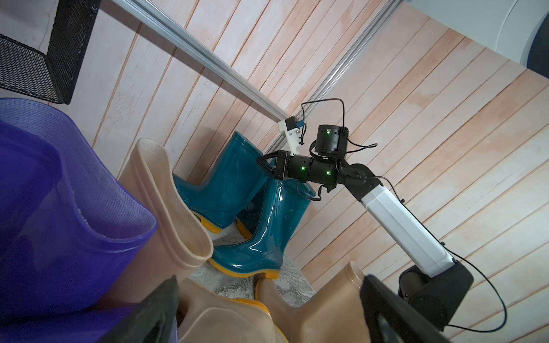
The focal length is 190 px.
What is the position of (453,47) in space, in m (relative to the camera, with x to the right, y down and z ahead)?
(0.599, -0.391, 0.624)

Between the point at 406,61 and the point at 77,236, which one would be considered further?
the point at 406,61

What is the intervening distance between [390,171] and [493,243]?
13.16 inches

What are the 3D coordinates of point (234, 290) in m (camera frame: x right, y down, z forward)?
(-0.090, 0.274, 0.487)

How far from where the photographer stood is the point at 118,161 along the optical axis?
0.454 m

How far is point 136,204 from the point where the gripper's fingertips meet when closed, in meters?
0.136

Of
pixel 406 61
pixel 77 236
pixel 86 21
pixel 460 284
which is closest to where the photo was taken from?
pixel 77 236

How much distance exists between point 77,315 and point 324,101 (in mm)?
858

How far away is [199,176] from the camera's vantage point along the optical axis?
684mm

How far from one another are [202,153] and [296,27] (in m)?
0.445

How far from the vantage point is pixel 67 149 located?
0.521 feet

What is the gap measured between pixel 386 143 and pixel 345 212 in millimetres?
286

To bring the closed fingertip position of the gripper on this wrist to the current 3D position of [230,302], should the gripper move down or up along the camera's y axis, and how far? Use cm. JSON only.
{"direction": "down", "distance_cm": 13.2}

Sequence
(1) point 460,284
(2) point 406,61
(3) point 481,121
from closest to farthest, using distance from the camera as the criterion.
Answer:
(1) point 460,284 < (3) point 481,121 < (2) point 406,61

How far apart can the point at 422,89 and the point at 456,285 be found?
1.967 feet

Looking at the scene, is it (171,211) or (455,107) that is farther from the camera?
(455,107)

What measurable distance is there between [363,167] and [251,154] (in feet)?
0.885

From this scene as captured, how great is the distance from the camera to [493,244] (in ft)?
1.894

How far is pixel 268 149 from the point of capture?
2.871 ft

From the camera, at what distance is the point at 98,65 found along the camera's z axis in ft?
1.079

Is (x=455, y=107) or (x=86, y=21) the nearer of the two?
(x=86, y=21)

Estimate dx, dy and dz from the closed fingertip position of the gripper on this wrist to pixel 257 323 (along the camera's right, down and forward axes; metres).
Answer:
(-0.017, 0.147, 0.177)

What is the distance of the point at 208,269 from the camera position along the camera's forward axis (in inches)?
18.84

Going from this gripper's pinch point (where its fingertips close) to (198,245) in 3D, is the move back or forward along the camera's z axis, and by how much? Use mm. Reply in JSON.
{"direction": "forward", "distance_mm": 105}

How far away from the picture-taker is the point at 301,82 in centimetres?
71.1

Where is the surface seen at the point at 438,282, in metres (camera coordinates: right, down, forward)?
(0.296, 0.175, 0.336)

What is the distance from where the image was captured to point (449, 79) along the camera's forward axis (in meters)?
0.629
